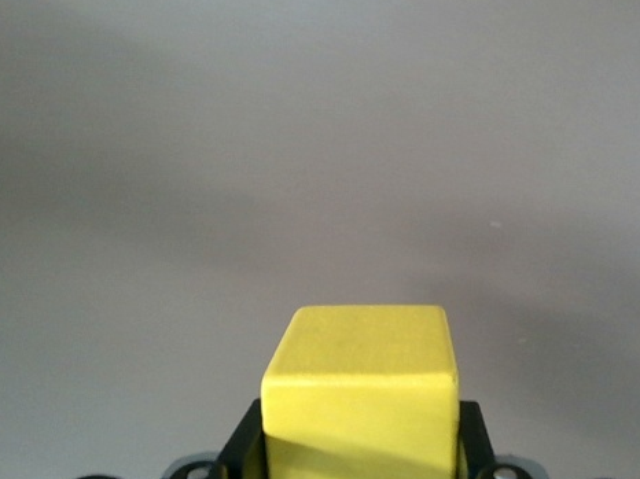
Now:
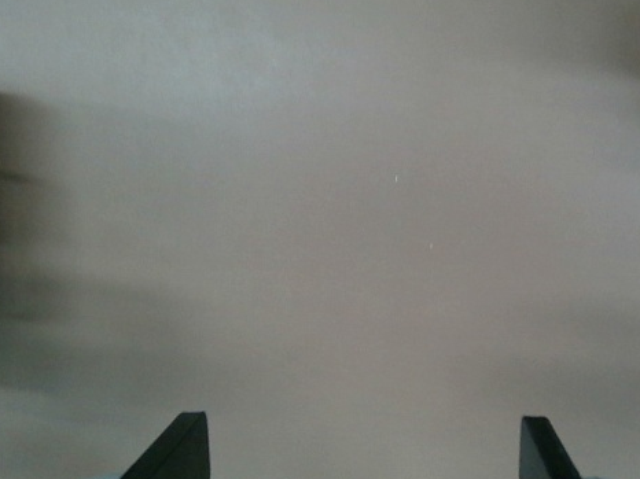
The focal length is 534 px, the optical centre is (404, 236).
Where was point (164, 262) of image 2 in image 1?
[80, 265]
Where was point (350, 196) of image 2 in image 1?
[408, 232]
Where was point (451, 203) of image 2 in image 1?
[572, 280]
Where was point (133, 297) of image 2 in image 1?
[26, 305]
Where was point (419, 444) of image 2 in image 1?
out of view
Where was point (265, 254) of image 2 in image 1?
[248, 290]
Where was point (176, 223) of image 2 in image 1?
[108, 207]
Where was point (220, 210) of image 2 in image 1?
[184, 204]
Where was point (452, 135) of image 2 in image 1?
[609, 169]
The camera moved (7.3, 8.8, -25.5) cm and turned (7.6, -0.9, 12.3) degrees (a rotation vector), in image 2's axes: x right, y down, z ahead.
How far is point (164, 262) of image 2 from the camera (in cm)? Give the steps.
Match in image 1: (80, 265)
Lens distortion: small
With the camera's turn undone = (80, 265) rotated by (-7.6, 0.9, -12.3) degrees = (105, 405)
Disparity in y = 405 - 262 = 143 px
Pixels from centre = 405 - 236 = 169 px
Depth = (focal length × move down - pixels from centre × move ahead) / disparity = (534 × 8.8 - 169 × (-25.5)) / 143 = (4699.2 - (-4309.5)) / 143 = 9008.7 / 143 = 63.0 cm
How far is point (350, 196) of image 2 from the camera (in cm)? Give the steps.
Match in image 1: (408, 232)
Lens distortion: small
With the camera's turn undone = (408, 232) rotated by (-7.6, 0.9, -12.3) degrees = (423, 301)
Disparity in y = 301 - 196 = 105 px
Pixels from centre = 301 - 236 = 65 px
Depth = (focal length × move down - pixels from centre × move ahead) / disparity = (534 × 8.8 - 65 × (-25.5)) / 105 = (4699.2 - (-1657.5)) / 105 = 6356.7 / 105 = 60.5 cm
